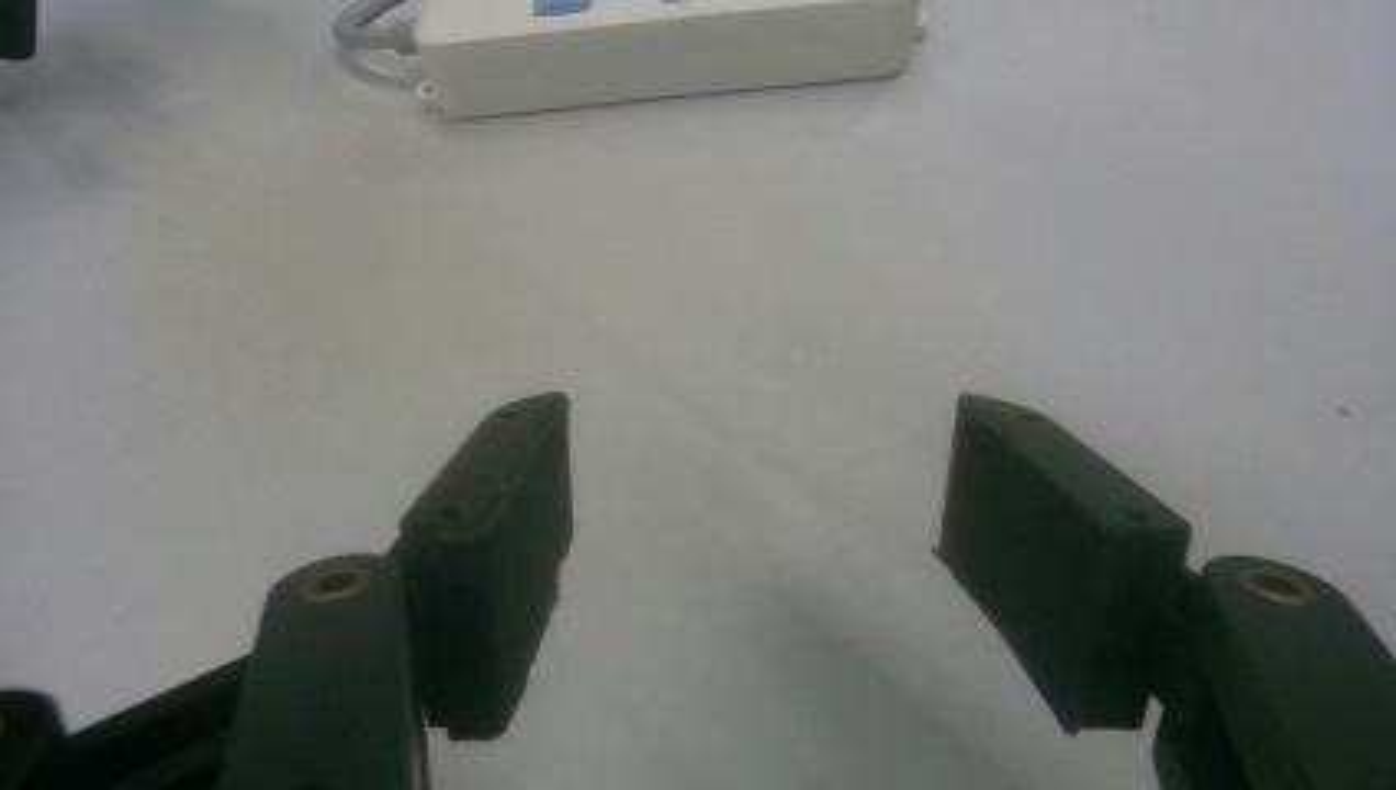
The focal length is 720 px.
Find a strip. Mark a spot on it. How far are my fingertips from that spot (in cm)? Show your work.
Where the fingertips would meet: pixel (753, 436), depth: about 11.2 cm
Strip: pixel (660, 57), depth: about 23.4 cm
Ahead = object depth - fingertip depth = 23.4 - 11.2 = 12.2 cm
Right of the fingertips: about -2.1 cm
Down from the fingertips: about -11.7 cm
Distance = sqrt(ahead^2 + right^2 + down^2) = sqrt(12.2^2 + (-2.1)^2 + (-11.7)^2) = 17.0 cm
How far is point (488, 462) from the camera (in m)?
0.080
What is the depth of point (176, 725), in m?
0.061
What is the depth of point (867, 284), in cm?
18.6
